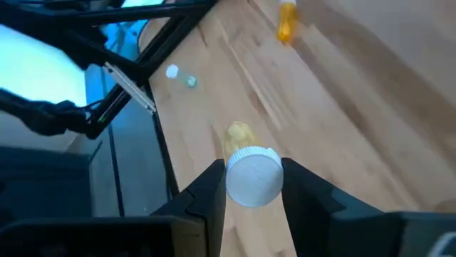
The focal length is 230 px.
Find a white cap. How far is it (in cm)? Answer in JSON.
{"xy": [254, 166], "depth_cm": 10.0}
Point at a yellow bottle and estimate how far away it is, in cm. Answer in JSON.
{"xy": [287, 20], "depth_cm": 36.4}
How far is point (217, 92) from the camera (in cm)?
43.7
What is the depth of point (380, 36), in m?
0.29
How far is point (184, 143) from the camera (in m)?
0.46
